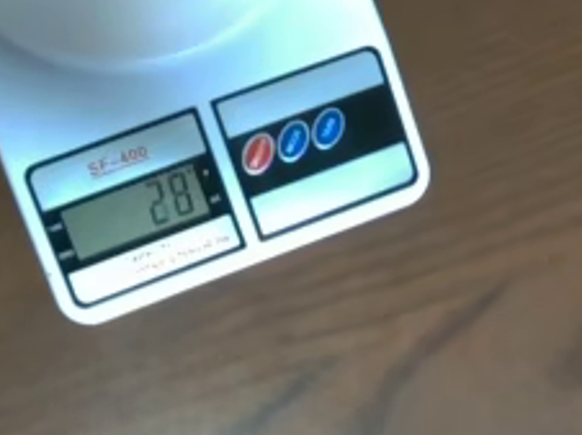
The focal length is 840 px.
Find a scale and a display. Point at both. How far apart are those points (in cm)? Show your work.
Scale: at (186, 83), depth ≈ 30.8 cm
Display: at (153, 207), depth ≈ 31.1 cm
Offset across the image ≈ 4.7 cm
Depth offset = 31.1 - 30.8 = 0.3 cm
Distance = √(offset across the image² + depth offset²) = √(4.7² + 0.3²) = 4.7 cm
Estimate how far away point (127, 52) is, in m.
0.294
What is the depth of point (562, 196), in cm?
34.6
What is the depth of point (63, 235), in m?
0.305
